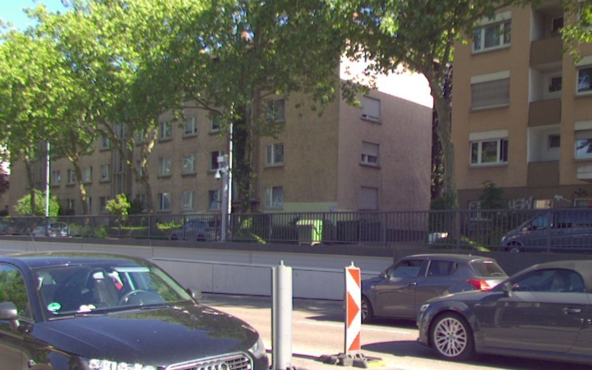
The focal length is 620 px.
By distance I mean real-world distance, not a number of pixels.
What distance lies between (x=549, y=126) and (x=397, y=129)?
564 inches

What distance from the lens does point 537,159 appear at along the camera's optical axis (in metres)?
29.1

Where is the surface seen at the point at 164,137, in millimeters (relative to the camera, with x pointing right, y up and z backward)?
(-10238, 3542, -50834)

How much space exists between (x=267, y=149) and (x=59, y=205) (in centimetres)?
3045

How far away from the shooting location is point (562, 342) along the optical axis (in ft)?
22.5

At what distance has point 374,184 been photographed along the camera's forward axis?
1545 inches

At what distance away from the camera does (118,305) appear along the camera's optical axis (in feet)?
18.6

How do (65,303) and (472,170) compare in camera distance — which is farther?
(472,170)

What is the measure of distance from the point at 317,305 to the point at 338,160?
20.0 metres

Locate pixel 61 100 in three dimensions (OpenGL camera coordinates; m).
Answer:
(-12.93, 4.47, -36.45)

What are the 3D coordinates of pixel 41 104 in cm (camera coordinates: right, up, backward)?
(-1606, 492, -4168)

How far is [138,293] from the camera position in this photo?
20.7ft

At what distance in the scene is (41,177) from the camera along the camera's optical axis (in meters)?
66.0

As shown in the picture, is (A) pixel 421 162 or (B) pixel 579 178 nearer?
(B) pixel 579 178

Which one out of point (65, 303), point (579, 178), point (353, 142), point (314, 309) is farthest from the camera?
point (353, 142)

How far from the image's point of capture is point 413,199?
42191 mm

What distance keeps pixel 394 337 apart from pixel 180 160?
3958 centimetres

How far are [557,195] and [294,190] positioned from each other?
1711 centimetres

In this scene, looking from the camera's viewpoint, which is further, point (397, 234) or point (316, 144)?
point (397, 234)

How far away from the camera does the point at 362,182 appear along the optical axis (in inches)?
1512

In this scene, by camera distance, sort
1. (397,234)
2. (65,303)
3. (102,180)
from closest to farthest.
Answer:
1. (65,303)
2. (397,234)
3. (102,180)

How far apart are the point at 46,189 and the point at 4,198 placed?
1920 centimetres

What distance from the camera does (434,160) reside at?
48.5 metres
